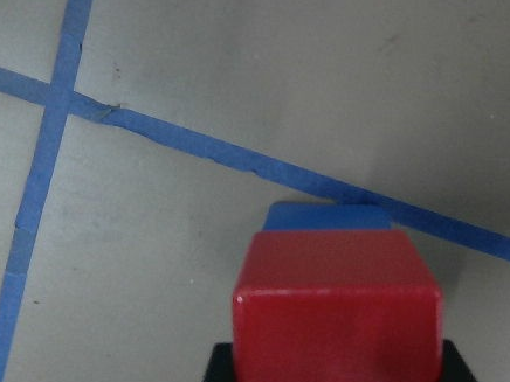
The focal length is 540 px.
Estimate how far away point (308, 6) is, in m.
0.214
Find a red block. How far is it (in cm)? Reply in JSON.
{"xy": [336, 352], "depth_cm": 13.0}
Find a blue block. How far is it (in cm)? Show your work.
Position in the image: (324, 214)
Edge pixels: (267, 216), (390, 216)
Span in pixels = 390 - 267 = 123 px
True span ~ 4.8 cm
Depth = focal length * true span / span in pixels = 540 * 4.8 / 123 = 21.1 cm
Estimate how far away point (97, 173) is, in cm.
23.3
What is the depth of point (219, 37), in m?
0.219
